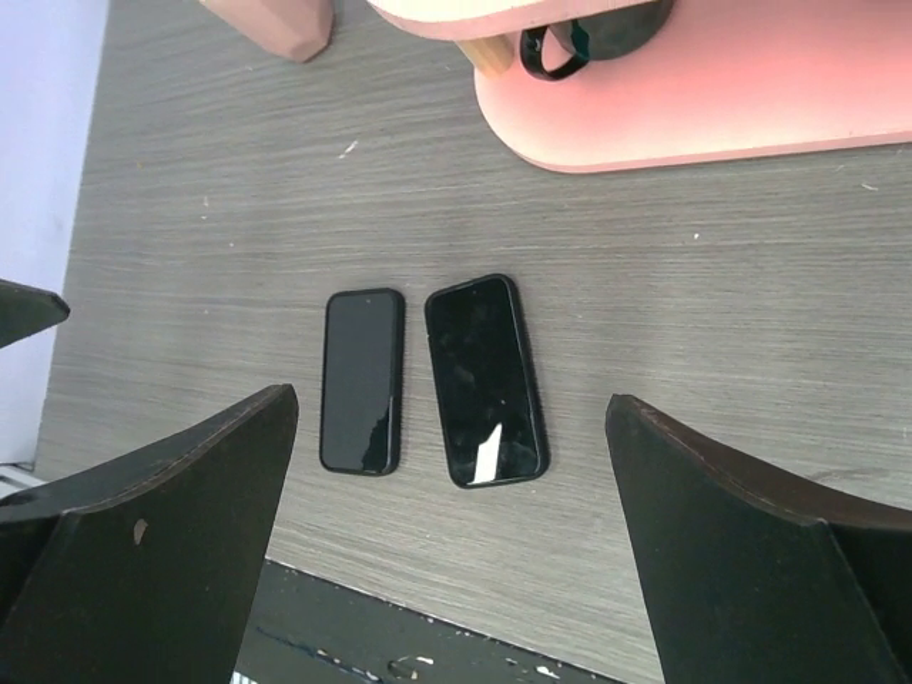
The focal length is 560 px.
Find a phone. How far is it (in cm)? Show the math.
Pixel: (492, 423)
Opposite edges: (468, 283), (502, 484)
Apparent size = sqrt((502 - 468)**2 + (484 - 283)**2) = 204 px
Physical size ~ 14.8 cm
Distance = focal length * physical size / apparent size = 560 * 14.8 / 204 = 40.6 cm
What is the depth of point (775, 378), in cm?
33.2
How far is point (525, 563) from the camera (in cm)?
38.8
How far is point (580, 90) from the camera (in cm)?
37.7
